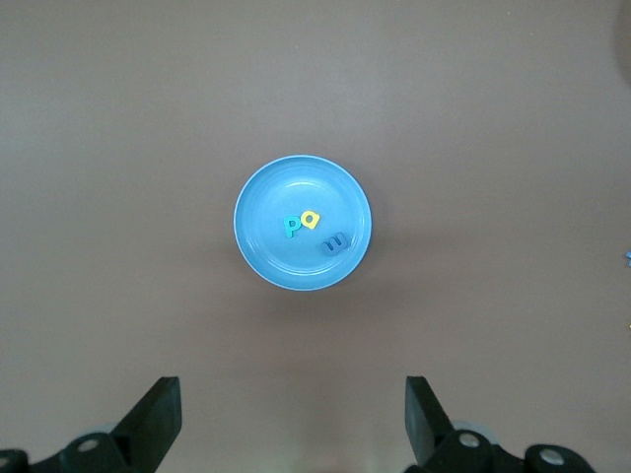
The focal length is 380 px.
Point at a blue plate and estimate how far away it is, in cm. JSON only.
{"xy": [303, 222], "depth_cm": 56.2}
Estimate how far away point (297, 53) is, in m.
0.524
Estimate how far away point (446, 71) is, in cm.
52.3
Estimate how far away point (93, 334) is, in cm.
62.2
